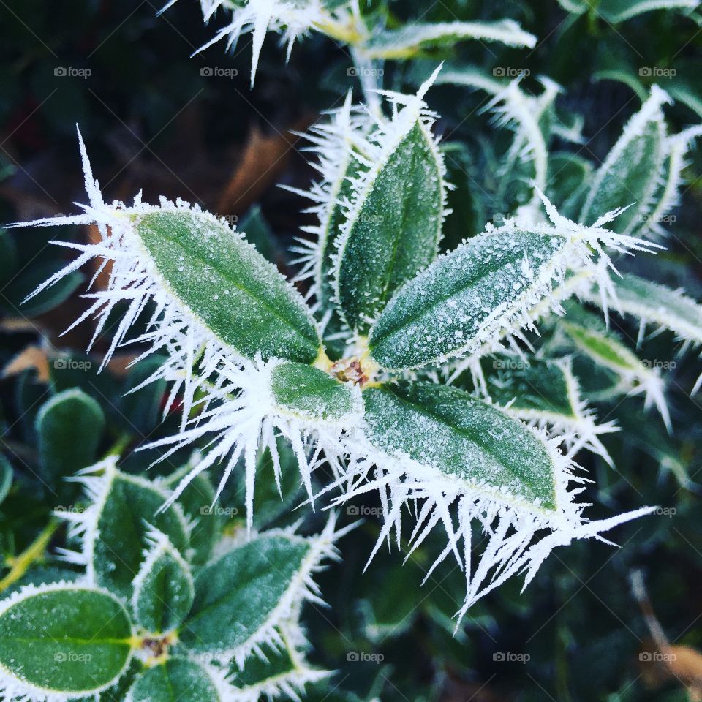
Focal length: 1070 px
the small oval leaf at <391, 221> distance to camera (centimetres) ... 18.8
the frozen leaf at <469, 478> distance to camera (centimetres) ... 16.5
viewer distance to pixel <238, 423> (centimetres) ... 16.3
